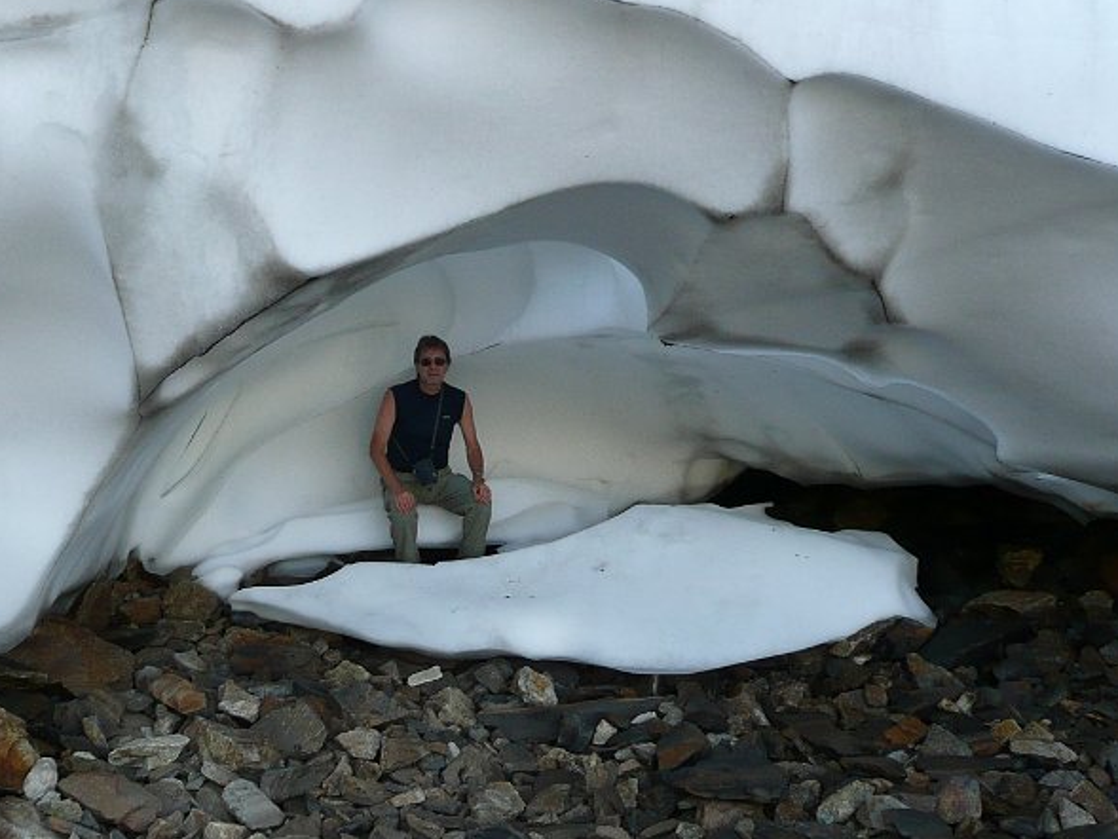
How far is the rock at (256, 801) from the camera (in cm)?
286.9
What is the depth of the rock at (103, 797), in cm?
280.9
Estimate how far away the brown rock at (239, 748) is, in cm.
302.1
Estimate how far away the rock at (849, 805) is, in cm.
295.1
